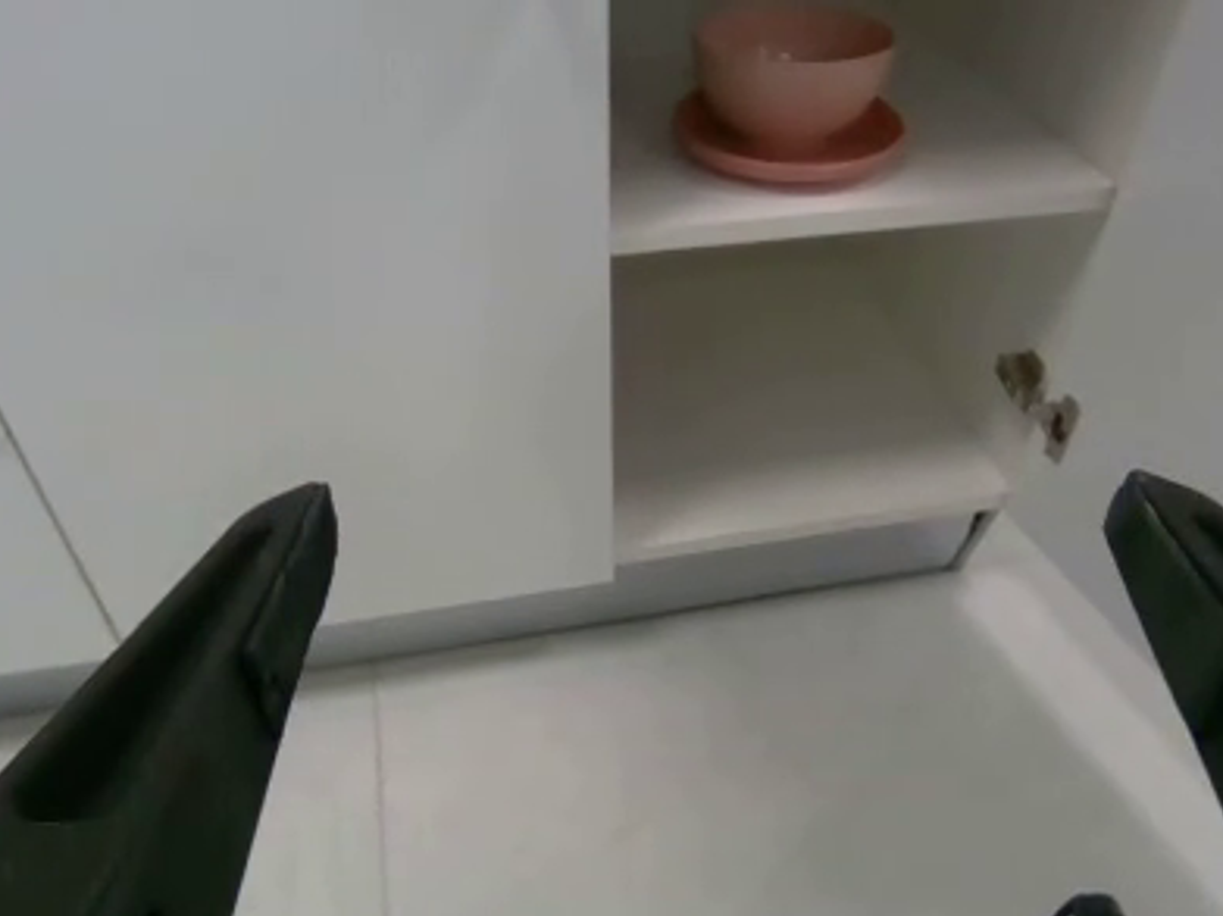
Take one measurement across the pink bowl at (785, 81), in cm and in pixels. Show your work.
Physical span ≈ 11.7 cm
Edges: (702, 81), (883, 81)
Span in pixels = 883 − 702 = 181 px
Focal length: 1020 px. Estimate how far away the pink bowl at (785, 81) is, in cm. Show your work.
Distance = focal length × physical span ÷ span in pixels = 1020 × 11.7 ÷ 181 = 65.9 cm
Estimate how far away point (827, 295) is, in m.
1.018
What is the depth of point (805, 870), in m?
0.730
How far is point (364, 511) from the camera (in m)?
0.692
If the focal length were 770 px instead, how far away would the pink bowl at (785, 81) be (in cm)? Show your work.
Distance = focal length × physical span ÷ span in pixels = 770 × 11.7 ÷ 181 = 49.8 cm
